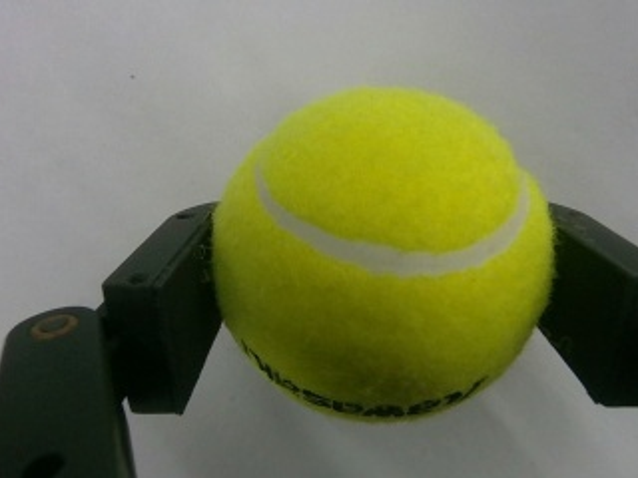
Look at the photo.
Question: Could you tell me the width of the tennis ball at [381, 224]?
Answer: 0.06 meters.

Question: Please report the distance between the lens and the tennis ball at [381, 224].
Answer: 0.07 meters.

